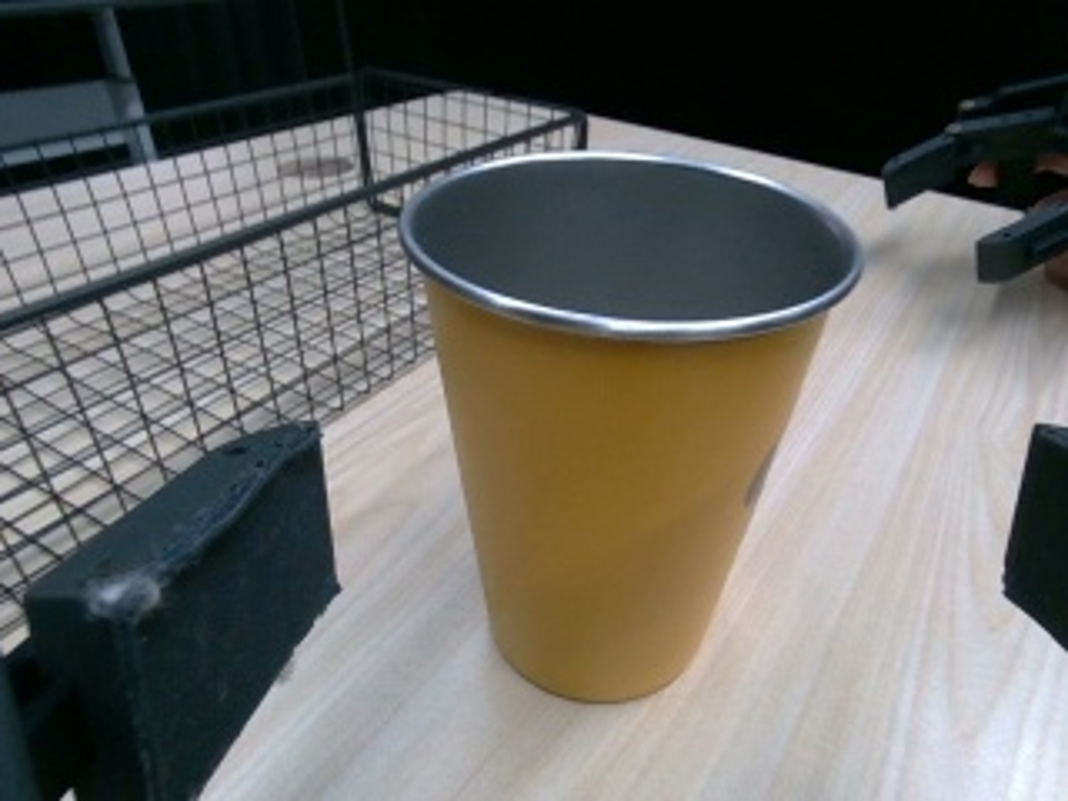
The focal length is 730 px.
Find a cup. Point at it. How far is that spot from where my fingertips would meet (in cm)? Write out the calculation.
Where the fingertips would meet: pixel (666, 448), depth ≈ 11.4 cm
Cup: pixel (625, 415), depth ≈ 11.6 cm
Forward = object depth − fingertip depth = 11.6 − 11.4 = 0.2 cm
Right of the fingertips ≈ -0.6 cm
Down from the fingertips ≈ -0.5 cm
Distance = √(forward² + right² + down²) = √(0.2² + (-0.6)² + (-0.5)²) = 0.8 cm
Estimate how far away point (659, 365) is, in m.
0.109
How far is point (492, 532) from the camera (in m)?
0.151
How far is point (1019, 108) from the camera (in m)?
0.365
